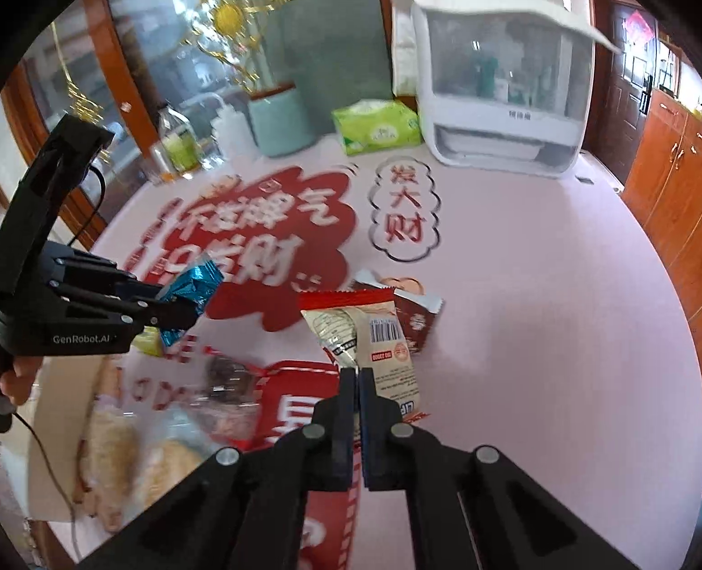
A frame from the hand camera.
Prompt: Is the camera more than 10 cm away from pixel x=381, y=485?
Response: Nope.

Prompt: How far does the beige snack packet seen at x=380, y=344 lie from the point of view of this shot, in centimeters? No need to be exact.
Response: 14

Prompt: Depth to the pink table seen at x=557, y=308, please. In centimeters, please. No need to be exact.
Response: 21

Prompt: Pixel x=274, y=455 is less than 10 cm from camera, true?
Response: Yep.

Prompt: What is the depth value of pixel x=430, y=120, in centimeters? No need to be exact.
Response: 31

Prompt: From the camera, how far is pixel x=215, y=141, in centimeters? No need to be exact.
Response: 49

